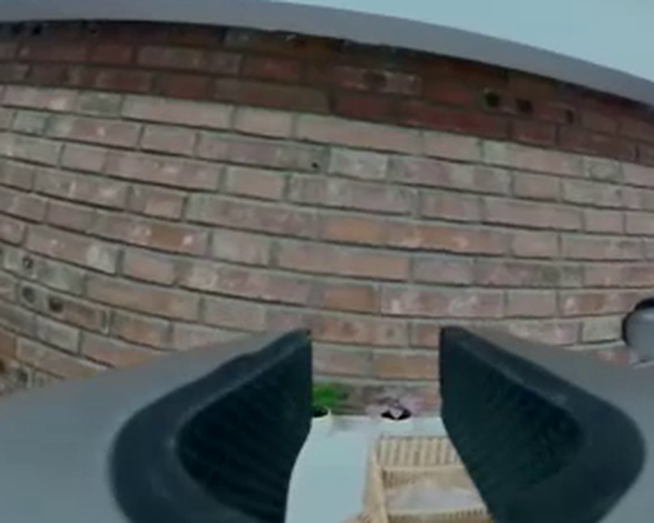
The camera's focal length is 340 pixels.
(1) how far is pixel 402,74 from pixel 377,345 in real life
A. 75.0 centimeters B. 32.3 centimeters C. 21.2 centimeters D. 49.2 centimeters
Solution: D.
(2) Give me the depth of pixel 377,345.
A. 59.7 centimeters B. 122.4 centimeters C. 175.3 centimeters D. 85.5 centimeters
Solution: A.
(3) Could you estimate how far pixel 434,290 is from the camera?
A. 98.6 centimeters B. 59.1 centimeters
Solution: B.
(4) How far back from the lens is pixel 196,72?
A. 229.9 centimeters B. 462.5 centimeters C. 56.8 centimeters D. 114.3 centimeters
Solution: C.
